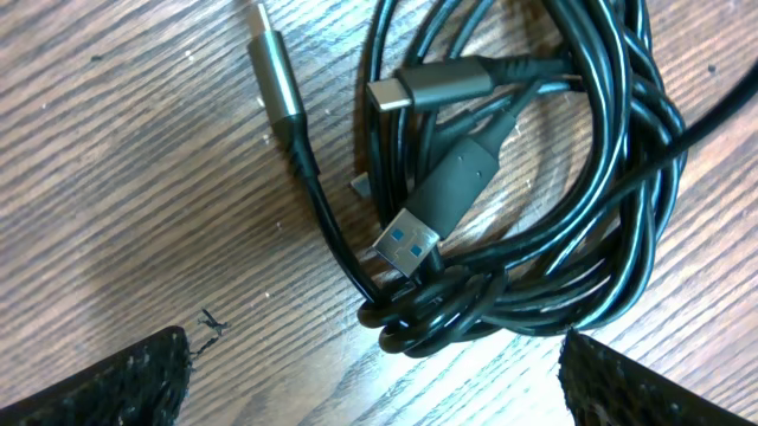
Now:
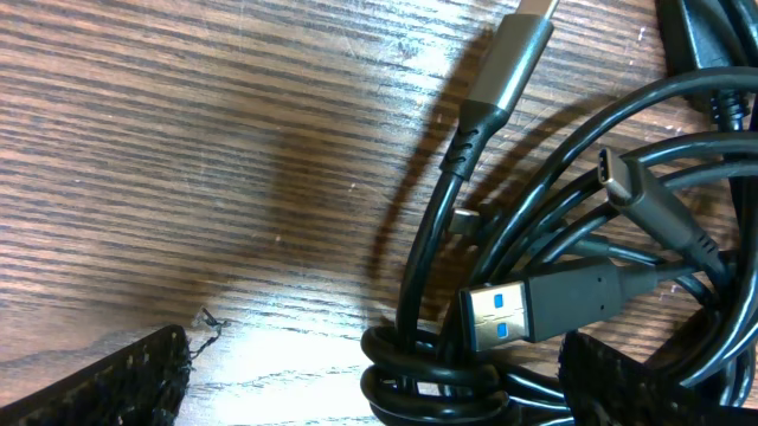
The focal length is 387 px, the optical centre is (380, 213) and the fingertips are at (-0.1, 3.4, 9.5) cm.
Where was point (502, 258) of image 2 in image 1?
[389, 195]
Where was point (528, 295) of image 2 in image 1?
[414, 212]
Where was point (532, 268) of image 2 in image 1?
[418, 179]
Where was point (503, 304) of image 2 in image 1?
[402, 233]
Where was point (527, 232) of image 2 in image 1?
[394, 164]
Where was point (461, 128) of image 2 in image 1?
[283, 144]
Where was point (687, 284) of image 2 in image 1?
[553, 88]
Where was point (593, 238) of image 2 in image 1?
[457, 119]
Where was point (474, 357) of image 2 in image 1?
[433, 270]
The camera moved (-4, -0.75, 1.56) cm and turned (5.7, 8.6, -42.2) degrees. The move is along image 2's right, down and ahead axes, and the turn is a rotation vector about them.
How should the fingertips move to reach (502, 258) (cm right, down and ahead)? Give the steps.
In image 1: (389, 195)
Lens distortion: small
Without the rotation = (389, 195) rotated by (-5.7, -8.6, 42.2) degrees = (332, 220)
Disparity in x = 332 - 502 = -170 px
Pixels from centre = 332 - 380 = -48 px
Depth = (focal length * move right - pixels from centre * move ahead) / disparity = (387 * (-4) - (-48) * 1.56) / (-170) = (-1548 - (-74.88)) / (-170) = -1473.12 / (-170) = 8.7 cm
Right of the camera = (x - centre x) * depth / focal length = (502 - 380) * 8.7 / 387 = 2.7 cm
Down from the camera = (y - centre y) * depth / focal length = (258 - 213) * 8.7 / 387 = 1.0 cm
From the fingertips = (right, down, depth) - fingertips = (2.7, 1.0, 8.7) - (-0.1, 3.4, 9.5) = (2.8, -2.4, -0.8) cm
Would the fingertips close on that exact spot? no
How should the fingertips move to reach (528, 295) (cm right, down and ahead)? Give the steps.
In image 1: (414, 212)
Lens distortion: small
Without the rotation = (414, 212) rotated by (-5.7, -8.6, 42.2) degrees = (339, 250)
Disparity in x = 339 - 528 = -189 px
Pixels from centre = 339 - 380 = -41 px
Depth = (focal length * move right - pixels from centre * move ahead) / disparity = (387 * (-4) - (-41) * 1.56) / (-189) = (-1548 - (-63.96)) / (-189) = -1484.04 / (-189) = 7.9 cm
Right of the camera = (x - centre x) * depth / focal length = (528 - 380) * 7.9 / 387 = 3.0 cm
Down from the camera = (y - centre y) * depth / focal length = (295 - 213) * 7.9 / 387 = 1.7 cm
From the fingertips = (right, down, depth) - fingertips = (3.0, 1.7, 7.9) - (-0.1, 3.4, 9.5) = (3.1, -1.7, -1.6) cm
Would the fingertips close on that exact spot? no
